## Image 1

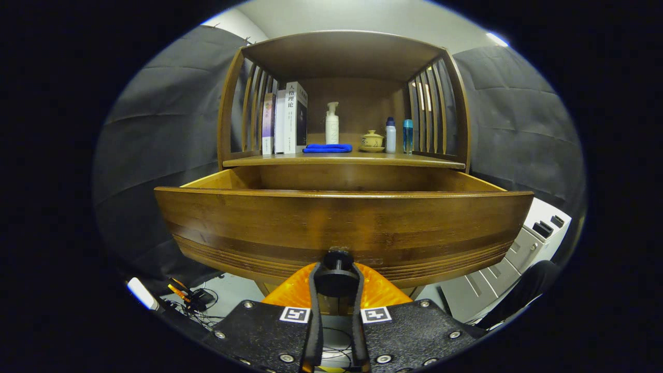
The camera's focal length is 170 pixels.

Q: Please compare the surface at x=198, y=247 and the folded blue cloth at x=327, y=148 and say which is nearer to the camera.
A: The surface at x=198, y=247
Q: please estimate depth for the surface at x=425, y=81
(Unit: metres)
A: Approx. 0.391 meters
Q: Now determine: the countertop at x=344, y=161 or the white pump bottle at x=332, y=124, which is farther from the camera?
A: The white pump bottle
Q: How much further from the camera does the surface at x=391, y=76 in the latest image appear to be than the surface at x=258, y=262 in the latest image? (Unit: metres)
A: Approx. 0.310 meters
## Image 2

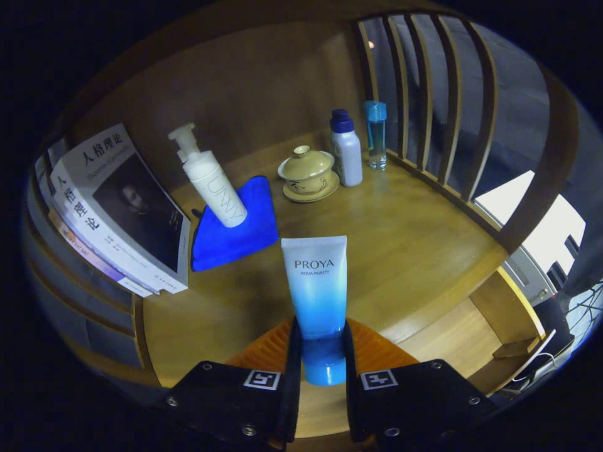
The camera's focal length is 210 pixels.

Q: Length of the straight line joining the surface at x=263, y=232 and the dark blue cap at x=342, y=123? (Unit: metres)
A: Approx. 0.197 meters
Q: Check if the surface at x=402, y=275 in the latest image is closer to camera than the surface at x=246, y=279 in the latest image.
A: Yes
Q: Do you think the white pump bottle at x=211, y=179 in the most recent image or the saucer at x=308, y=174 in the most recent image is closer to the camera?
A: The white pump bottle
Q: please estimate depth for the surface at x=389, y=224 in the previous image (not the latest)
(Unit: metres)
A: Approx. 0.136 meters
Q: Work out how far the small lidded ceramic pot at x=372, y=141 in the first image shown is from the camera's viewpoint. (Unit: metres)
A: Approx. 0.513 meters
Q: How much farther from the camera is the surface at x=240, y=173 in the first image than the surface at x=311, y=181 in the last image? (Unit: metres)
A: 0.067 meters
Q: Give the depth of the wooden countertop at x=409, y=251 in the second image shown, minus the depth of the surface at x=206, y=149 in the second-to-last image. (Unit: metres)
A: -0.501 meters
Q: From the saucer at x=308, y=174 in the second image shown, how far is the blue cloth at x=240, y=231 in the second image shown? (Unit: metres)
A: Approx. 0.127 meters
